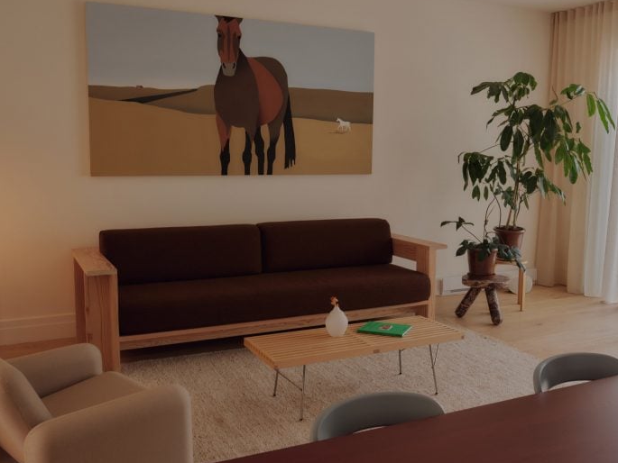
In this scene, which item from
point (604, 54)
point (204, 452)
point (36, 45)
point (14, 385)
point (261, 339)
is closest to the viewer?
point (14, 385)

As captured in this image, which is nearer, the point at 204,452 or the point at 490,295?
the point at 204,452

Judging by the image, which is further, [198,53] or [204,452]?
[198,53]

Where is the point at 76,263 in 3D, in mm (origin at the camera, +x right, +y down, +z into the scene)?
(-1563, 215, 4131)

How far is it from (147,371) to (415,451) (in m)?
2.73

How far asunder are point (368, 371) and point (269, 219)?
165 cm

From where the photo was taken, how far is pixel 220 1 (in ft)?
15.0

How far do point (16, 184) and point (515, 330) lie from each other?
371cm

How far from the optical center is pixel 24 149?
410cm

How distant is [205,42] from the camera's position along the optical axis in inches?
178

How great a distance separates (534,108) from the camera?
16.4 ft

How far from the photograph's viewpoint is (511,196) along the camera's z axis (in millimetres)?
5202

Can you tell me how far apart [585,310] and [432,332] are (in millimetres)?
2543

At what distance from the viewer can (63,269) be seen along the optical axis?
4327 mm

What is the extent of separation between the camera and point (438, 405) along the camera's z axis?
1.60 meters

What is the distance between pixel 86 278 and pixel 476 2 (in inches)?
166

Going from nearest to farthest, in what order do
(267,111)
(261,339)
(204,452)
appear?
(204,452)
(261,339)
(267,111)

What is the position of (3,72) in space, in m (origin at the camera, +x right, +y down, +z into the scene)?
(-1.98, -1.03, 3.98)

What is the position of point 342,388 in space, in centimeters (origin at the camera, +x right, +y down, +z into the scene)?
(19, 89, 353)

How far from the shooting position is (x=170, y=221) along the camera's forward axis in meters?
4.61

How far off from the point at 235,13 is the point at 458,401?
313 centimetres

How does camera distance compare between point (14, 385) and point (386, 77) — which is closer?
point (14, 385)

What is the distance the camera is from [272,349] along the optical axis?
3146 mm
